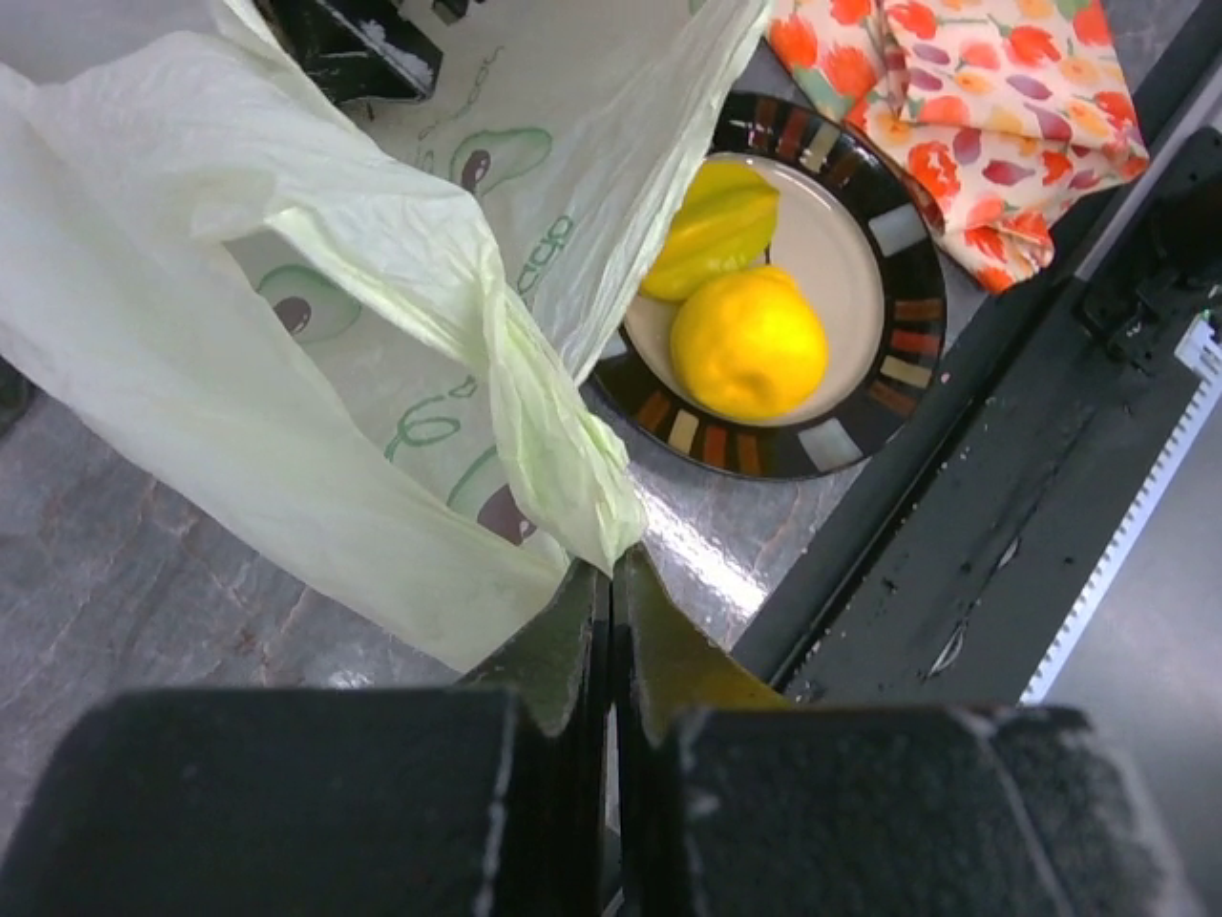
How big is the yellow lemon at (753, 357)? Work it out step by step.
Physical size ~ 7.3 cm
Opposite edges: (707, 282), (786, 411)
Size in the image = sqrt((786 - 707)**2 + (411 - 282)**2) = 151 px
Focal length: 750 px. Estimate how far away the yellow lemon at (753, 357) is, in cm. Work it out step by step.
Distance from the camera = focal length * physical size / size in the image = 750 * 7.3 / 151 = 36.3 cm
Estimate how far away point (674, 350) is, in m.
0.369
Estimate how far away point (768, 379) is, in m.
0.353
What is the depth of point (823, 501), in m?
0.416
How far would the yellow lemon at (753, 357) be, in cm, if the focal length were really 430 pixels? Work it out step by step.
Distance from the camera = focal length * physical size / size in the image = 430 * 7.3 / 151 = 20.8 cm
